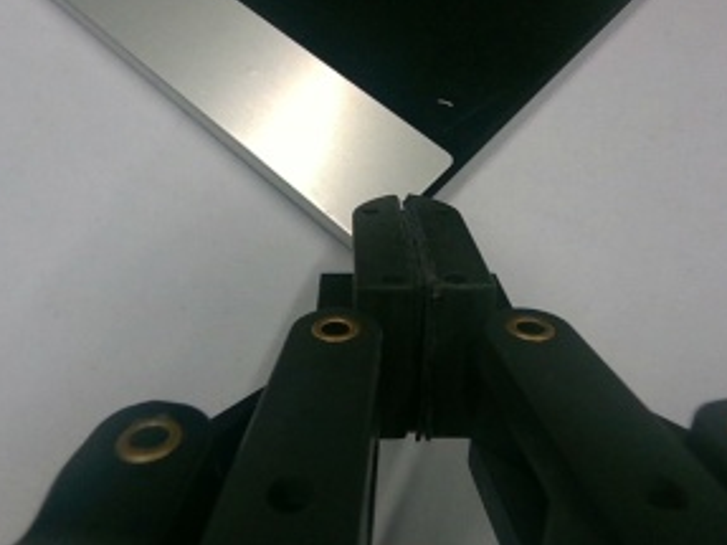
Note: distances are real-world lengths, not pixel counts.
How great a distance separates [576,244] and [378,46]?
0.225 ft

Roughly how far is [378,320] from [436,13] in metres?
0.10

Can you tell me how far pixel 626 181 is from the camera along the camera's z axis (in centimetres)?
12.4

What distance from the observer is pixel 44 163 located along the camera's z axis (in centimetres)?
12.4

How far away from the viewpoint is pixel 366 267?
0.274 ft

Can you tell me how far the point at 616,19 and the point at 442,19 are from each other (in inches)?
1.86

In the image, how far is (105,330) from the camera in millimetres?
108

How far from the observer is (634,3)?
14.7cm

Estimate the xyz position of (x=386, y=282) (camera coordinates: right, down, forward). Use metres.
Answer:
(0.003, 0.001, 0.081)

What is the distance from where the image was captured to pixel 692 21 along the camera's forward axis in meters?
0.14

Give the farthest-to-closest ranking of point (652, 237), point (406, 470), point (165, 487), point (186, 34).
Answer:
point (186, 34) → point (652, 237) → point (406, 470) → point (165, 487)

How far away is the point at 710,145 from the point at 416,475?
4.05 inches

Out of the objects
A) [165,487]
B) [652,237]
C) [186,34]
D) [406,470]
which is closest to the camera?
[165,487]

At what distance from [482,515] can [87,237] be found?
96 mm

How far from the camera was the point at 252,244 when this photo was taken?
4.57 inches

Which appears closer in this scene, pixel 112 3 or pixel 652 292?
pixel 652 292

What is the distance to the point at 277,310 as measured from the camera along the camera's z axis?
0.11 meters

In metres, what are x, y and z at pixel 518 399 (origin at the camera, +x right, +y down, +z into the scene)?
(0.018, 0.015, 0.065)

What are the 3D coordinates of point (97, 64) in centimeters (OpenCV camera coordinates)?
(-6.6, -5.2, 13.6)

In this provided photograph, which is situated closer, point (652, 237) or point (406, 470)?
point (406, 470)

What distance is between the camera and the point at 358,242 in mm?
91

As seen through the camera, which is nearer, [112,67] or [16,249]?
[16,249]

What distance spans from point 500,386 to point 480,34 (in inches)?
4.10
